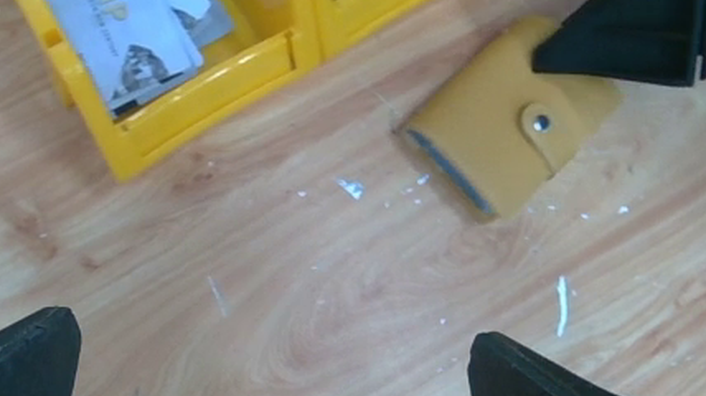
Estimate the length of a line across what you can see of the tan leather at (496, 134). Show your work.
Physical span ≈ 8.3 cm
Edges: (450, 178), (558, 76)
Apparent span = √((558 − 450)² + (178 − 76)²) = 149 px
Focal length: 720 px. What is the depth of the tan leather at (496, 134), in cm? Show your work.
Distance from the camera = focal length × physical span / apparent span = 720 × 8.3 / 149 = 40.1 cm
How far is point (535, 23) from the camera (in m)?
0.40
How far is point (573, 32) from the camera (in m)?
0.37
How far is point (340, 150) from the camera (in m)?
0.39
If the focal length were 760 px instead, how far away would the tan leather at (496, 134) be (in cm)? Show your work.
Distance from the camera = focal length × physical span / apparent span = 760 × 8.3 / 149 = 42.3 cm
